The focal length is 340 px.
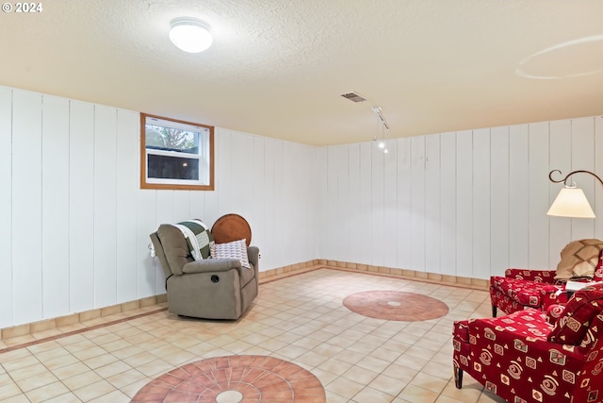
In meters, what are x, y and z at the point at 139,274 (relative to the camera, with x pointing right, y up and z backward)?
(-1.93, -0.87, -4.12)

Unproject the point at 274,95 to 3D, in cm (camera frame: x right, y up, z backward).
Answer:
(-27, 105, -345)

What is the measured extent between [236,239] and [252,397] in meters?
2.58

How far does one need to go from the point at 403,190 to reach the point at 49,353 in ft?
16.6

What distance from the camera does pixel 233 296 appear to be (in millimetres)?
3539

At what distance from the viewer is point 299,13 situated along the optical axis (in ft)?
6.31

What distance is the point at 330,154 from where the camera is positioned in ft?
22.3

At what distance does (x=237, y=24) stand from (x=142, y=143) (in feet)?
8.64

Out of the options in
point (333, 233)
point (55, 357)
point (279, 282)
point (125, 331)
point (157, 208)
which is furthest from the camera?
point (333, 233)

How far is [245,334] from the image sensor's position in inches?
130

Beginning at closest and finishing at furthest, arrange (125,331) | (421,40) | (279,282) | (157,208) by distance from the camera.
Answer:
(421,40), (125,331), (157,208), (279,282)

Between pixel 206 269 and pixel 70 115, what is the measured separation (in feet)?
6.98

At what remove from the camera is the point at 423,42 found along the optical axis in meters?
2.26

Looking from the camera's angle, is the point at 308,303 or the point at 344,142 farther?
the point at 344,142

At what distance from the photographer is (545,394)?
1798 millimetres

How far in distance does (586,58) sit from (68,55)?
3.72m

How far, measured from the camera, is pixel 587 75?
2861 millimetres

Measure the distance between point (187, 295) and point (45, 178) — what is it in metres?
1.81

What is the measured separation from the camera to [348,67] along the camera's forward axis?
269cm

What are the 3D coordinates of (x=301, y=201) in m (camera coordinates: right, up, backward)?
(0.01, 0.00, -6.59)

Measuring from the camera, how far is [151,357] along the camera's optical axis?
2834 mm

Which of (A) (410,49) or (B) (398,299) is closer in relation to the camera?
(A) (410,49)
